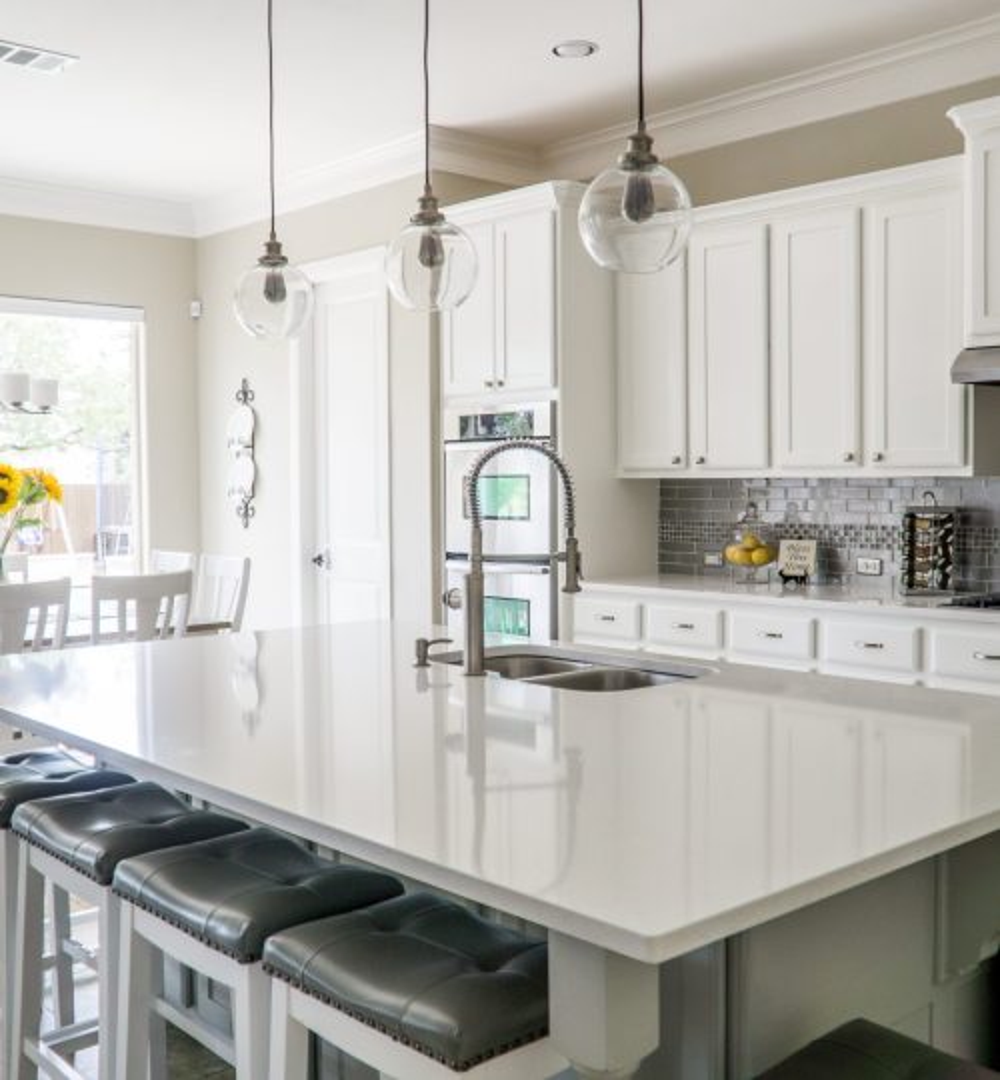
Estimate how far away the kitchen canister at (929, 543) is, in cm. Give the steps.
Edges: (931, 491), (926, 595)
Actual size ≈ 35.8 cm
Apparent size = √((931 − 926)² + (595 − 491)²) = 104 px
Focal length ≈ 1270 px
Distance from the camera = focal length × actual size ÷ apparent size = 1270 × 35.8 ÷ 104 = 437.2 cm
